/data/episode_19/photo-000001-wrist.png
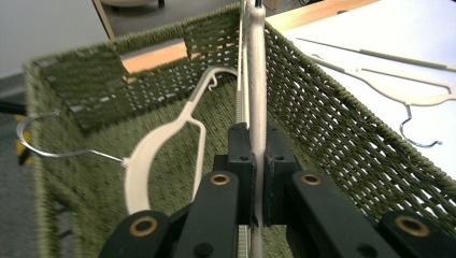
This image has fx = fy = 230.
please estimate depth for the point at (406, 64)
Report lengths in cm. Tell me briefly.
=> The depth of the point at (406, 64) is 42.9 centimetres.
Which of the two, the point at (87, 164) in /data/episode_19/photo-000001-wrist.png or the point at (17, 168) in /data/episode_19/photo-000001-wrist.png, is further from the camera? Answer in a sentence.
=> Out of the point at (87, 164) in /data/episode_19/photo-000001-wrist.png and the point at (17, 168) in /data/episode_19/photo-000001-wrist.png, the one further from the camera is the point at (17, 168) in /data/episode_19/photo-000001-wrist.png.
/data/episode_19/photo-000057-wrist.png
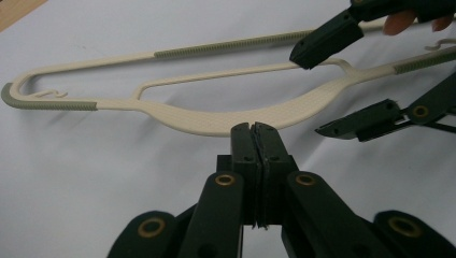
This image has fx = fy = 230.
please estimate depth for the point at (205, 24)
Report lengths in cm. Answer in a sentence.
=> In this image, the depth of the point at (205, 24) is roughly 23.5 centimetres.
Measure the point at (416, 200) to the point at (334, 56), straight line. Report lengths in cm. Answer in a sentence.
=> A straight line from the point at (416, 200) to the point at (334, 56) would be 12.8 centimetres long.
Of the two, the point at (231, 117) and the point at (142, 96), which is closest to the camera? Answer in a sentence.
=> For the point at (231, 117) versus the point at (142, 96), closer to the camera is the point at (231, 117).
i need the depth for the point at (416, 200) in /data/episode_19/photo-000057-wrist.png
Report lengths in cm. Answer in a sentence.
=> The z-distance from the camera to the point at (416, 200) in /data/episode_19/photo-000057-wrist.png is 15.6 centimetres.
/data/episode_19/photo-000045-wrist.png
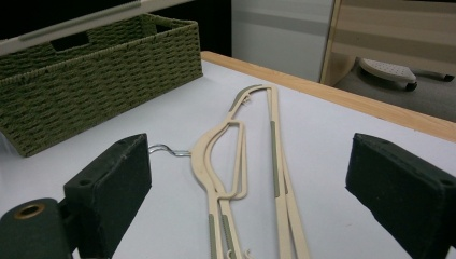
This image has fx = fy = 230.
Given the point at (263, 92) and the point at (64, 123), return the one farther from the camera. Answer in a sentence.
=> Between the point at (64, 123) and the point at (263, 92), the one that lies farther from the camera is the point at (263, 92).
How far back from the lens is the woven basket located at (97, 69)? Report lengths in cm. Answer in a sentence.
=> The z-distance from the camera to the woven basket located at (97, 69) is 38.8 centimetres.
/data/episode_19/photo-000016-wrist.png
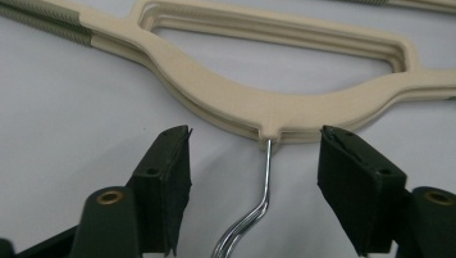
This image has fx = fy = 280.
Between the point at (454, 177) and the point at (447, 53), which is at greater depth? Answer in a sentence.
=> Comparing how far the point at (454, 177) and the point at (447, 53) are from the camera, the farther is the point at (447, 53).
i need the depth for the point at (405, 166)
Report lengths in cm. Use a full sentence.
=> The distance from the camera to the point at (405, 166) comes out to 13.5 centimetres.
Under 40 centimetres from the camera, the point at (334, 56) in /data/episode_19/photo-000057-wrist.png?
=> Yes.
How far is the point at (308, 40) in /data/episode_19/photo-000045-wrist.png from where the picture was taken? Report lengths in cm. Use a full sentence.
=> The distance from the camera to the point at (308, 40) in /data/episode_19/photo-000045-wrist.png comes out to 143.7 centimetres.
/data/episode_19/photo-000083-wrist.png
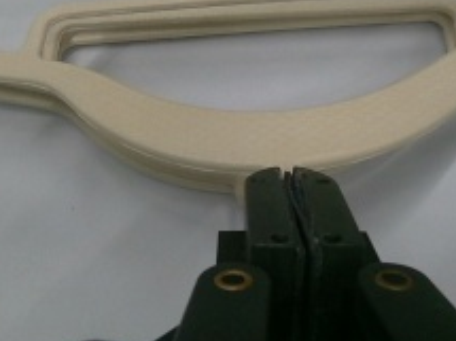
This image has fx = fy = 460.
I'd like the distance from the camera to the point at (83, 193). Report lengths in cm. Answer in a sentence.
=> From the lens, the point at (83, 193) is about 15.4 centimetres away.
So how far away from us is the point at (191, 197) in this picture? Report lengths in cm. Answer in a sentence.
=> From the lens, the point at (191, 197) is about 14.9 centimetres away.
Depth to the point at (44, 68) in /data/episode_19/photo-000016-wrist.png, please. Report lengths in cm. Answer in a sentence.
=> The point at (44, 68) in /data/episode_19/photo-000016-wrist.png lies at roughly 14.3 centimetres from the camera.
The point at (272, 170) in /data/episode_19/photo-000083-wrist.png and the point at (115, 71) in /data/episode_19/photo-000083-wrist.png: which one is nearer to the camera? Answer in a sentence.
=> Measured from the camera, the closer of the point at (272, 170) in /data/episode_19/photo-000083-wrist.png and the point at (115, 71) in /data/episode_19/photo-000083-wrist.png is the point at (272, 170) in /data/episode_19/photo-000083-wrist.png.
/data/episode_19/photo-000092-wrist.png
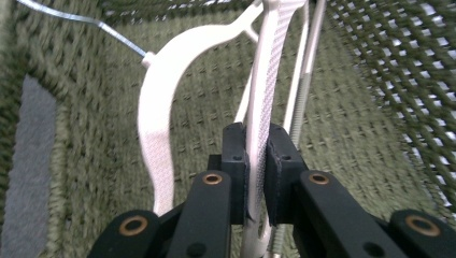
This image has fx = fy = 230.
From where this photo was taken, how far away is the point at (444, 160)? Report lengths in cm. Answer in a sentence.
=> Measured from the camera, the point at (444, 160) is 17.8 centimetres away.
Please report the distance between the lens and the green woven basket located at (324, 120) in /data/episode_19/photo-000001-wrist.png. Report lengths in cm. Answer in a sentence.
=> Seen from the camera, the green woven basket located at (324, 120) in /data/episode_19/photo-000001-wrist.png lies at a depth of 25.2 centimetres.
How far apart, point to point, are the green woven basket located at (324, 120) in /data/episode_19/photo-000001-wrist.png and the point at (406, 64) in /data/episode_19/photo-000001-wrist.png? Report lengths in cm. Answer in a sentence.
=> The direct distance between the green woven basket located at (324, 120) in /data/episode_19/photo-000001-wrist.png and the point at (406, 64) in /data/episode_19/photo-000001-wrist.png works out to 30.8 centimetres.
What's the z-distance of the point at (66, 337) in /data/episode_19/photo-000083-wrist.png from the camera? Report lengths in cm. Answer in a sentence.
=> The camera sees the point at (66, 337) in /data/episode_19/photo-000083-wrist.png at a depth of 13.5 centimetres.
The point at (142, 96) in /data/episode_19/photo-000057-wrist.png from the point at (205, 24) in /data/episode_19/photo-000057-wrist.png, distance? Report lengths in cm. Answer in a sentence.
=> The straight-line distance between the point at (142, 96) in /data/episode_19/photo-000057-wrist.png and the point at (205, 24) in /data/episode_19/photo-000057-wrist.png is 9.7 centimetres.
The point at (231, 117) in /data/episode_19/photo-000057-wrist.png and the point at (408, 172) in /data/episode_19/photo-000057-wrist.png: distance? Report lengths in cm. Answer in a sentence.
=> The Euclidean distance from the point at (231, 117) in /data/episode_19/photo-000057-wrist.png to the point at (408, 172) in /data/episode_19/photo-000057-wrist.png measures 13.7 centimetres.
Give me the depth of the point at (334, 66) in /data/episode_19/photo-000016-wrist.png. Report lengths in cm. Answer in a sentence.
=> The point at (334, 66) in /data/episode_19/photo-000016-wrist.png lies at roughly 16.1 centimetres from the camera.
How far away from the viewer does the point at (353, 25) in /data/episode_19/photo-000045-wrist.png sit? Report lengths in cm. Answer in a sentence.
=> From where the picture was taken, the point at (353, 25) in /data/episode_19/photo-000045-wrist.png is about 127.4 centimetres away.
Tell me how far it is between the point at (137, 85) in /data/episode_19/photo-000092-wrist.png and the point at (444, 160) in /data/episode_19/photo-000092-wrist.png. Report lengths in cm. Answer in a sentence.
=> Between the point at (137, 85) in /data/episode_19/photo-000092-wrist.png and the point at (444, 160) in /data/episode_19/photo-000092-wrist.png, the distance is 26.2 centimetres.
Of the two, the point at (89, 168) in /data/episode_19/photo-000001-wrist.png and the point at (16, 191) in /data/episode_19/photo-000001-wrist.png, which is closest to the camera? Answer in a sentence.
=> Comparing how far the point at (89, 168) in /data/episode_19/photo-000001-wrist.png and the point at (16, 191) in /data/episode_19/photo-000001-wrist.png are from the camera, the nearer is the point at (89, 168) in /data/episode_19/photo-000001-wrist.png.
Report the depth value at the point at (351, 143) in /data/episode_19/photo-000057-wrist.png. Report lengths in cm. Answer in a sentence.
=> Along the camera's viewing axis, the point at (351, 143) in /data/episode_19/photo-000057-wrist.png is 17.5 centimetres out.
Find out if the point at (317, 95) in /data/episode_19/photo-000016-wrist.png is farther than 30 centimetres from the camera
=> No.
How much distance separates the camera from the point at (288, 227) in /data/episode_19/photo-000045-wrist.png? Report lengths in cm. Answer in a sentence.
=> The point at (288, 227) in /data/episode_19/photo-000045-wrist.png is at a depth of 24.8 centimetres.
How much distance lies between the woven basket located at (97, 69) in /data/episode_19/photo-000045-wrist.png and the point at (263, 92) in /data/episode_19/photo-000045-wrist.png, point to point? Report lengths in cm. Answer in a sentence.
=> The estimated distance from the point at (263, 92) in /data/episode_19/photo-000045-wrist.png to the woven basket located at (97, 69) in /data/episode_19/photo-000045-wrist.png is 30.9 centimetres.
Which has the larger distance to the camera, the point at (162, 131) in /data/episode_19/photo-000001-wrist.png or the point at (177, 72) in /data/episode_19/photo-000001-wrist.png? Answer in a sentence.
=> Comparing how far the point at (162, 131) in /data/episode_19/photo-000001-wrist.png and the point at (177, 72) in /data/episode_19/photo-000001-wrist.png are from the camera, the farther is the point at (177, 72) in /data/episode_19/photo-000001-wrist.png.
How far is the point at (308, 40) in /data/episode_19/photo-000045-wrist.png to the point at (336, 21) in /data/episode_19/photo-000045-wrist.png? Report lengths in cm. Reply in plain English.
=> Straight-line distance, the point at (308, 40) in /data/episode_19/photo-000045-wrist.png to the point at (336, 21) in /data/episode_19/photo-000045-wrist.png: 17.7 centimetres.
